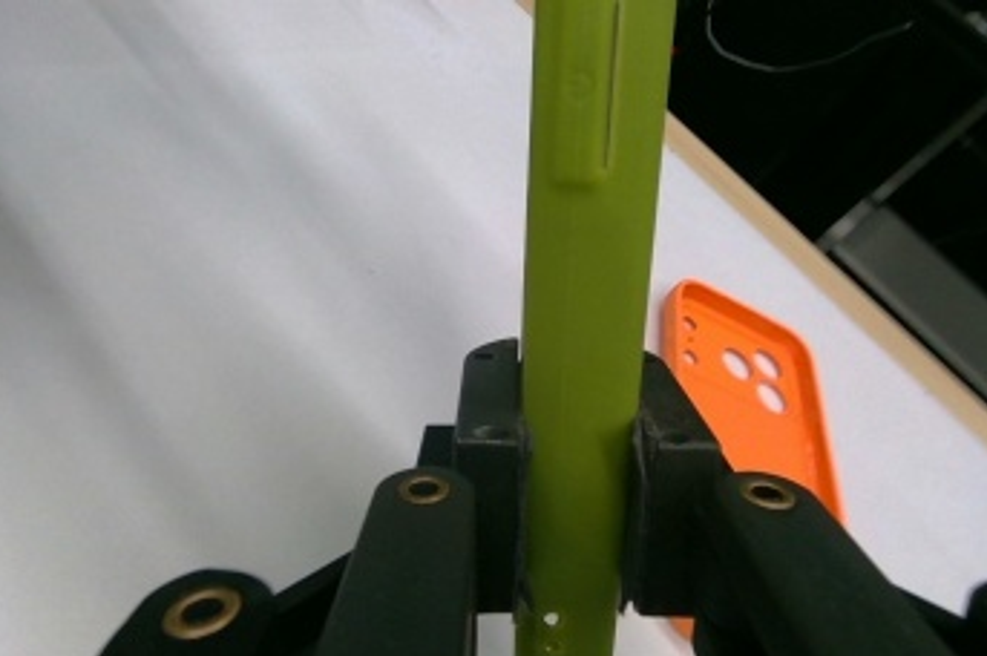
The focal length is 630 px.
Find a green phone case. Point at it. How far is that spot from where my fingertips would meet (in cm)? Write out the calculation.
Where the fingertips would meet: pixel (547, 381), depth: about 11.2 cm
Green phone case: pixel (594, 289), depth: about 7.5 cm
Ahead = object depth - fingertip depth = 7.5 - 11.2 = -3.7 cm
Right of the fingertips: about 0.3 cm
Down from the fingertips: about -1.3 cm
Straight-line distance = sqrt(ahead^2 + right^2 + down^2) = sqrt((-3.7)^2 + 0.3^2 + (-1.3)^2) = 3.9 cm
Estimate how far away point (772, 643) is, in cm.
5.2
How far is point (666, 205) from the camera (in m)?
0.333
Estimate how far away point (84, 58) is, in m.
0.215
